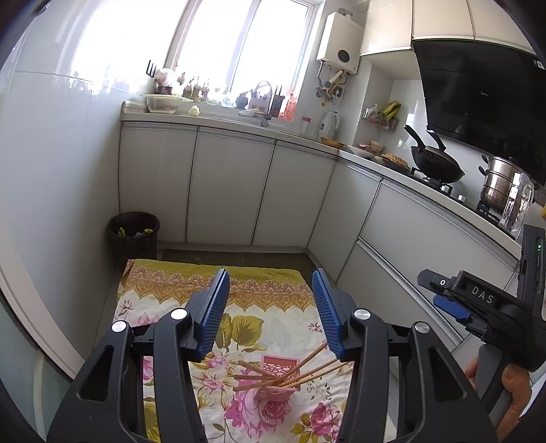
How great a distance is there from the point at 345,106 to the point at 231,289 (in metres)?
1.63

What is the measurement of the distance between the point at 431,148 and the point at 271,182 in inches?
34.54

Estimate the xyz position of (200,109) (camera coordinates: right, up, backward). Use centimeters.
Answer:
(-51.8, 81.0, -128.3)

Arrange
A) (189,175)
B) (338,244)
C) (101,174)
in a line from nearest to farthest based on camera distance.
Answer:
1. (101,174)
2. (189,175)
3. (338,244)

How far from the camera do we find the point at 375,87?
4.131 ft

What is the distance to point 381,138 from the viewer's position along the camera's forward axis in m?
1.47

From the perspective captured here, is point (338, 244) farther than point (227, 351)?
Yes

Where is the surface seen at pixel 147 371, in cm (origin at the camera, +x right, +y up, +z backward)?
(-27.0, -32.0, -30.6)

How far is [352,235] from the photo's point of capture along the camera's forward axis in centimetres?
105.6

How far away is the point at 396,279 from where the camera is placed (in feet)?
2.51

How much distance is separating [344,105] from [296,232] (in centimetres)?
114.6

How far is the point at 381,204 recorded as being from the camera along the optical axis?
2.900ft

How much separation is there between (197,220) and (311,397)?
99.8 cm

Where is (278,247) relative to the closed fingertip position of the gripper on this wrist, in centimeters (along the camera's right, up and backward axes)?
(3.7, -13.0, -126.4)

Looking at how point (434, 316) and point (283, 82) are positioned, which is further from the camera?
point (283, 82)

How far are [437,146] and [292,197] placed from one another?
3.463 feet

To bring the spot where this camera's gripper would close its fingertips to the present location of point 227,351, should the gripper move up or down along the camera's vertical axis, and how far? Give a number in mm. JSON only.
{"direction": "down", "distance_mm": 274}

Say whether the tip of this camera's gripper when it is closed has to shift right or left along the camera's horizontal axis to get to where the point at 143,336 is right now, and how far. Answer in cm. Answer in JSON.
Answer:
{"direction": "left", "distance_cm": 5.3}

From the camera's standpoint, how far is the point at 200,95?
4.181ft

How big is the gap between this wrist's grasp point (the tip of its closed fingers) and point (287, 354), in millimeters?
446

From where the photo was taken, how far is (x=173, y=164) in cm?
92.3

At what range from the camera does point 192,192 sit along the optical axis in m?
1.03

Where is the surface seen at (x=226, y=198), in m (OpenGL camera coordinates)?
(-0.250, 0.131, -1.105)

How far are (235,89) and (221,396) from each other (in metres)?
1.78

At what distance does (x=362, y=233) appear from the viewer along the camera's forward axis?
3.248ft

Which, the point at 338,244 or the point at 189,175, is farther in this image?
the point at 338,244

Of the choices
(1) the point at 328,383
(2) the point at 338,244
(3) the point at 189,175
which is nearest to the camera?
(1) the point at 328,383
